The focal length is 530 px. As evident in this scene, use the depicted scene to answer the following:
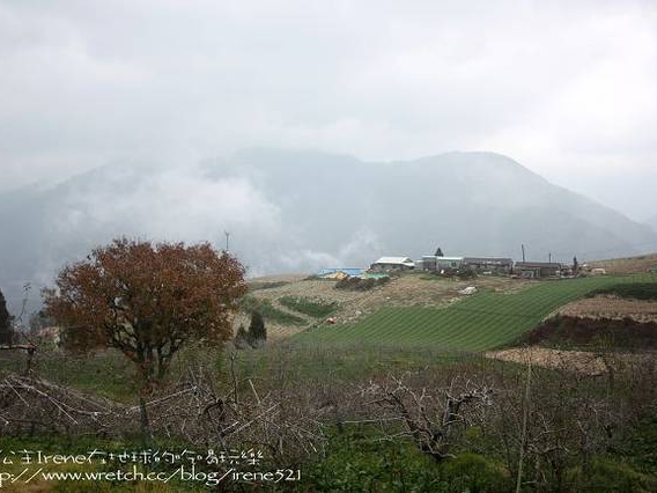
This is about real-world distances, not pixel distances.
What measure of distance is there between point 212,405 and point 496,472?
5.56 m

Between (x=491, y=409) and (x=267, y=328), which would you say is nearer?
(x=491, y=409)

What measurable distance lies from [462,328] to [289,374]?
28321mm

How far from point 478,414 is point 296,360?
18962mm

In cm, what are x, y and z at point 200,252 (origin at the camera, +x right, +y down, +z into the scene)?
(-622, 32, 2571)

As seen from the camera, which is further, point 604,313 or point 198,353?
point 604,313

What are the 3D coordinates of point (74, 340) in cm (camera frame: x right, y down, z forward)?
(-1122, 417, 2323)

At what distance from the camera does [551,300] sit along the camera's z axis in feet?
170

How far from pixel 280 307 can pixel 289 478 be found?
64.0 m

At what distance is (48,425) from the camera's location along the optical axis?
36.5 feet

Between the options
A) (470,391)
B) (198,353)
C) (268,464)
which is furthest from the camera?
(198,353)

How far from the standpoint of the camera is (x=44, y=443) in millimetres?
11981

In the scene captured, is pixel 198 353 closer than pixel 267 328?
Yes

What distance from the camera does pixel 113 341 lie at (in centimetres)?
2308

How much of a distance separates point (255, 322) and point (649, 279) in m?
38.2

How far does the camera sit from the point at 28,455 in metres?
9.95

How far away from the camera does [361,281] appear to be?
78.3 metres

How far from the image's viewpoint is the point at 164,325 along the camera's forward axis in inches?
882

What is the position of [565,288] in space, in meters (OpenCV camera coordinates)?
(25.07, 4.50, 56.85)

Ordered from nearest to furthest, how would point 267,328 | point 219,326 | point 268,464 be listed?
point 268,464 → point 219,326 → point 267,328

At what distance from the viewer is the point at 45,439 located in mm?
12739

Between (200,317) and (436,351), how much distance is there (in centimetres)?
1849

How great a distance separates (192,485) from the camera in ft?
29.6
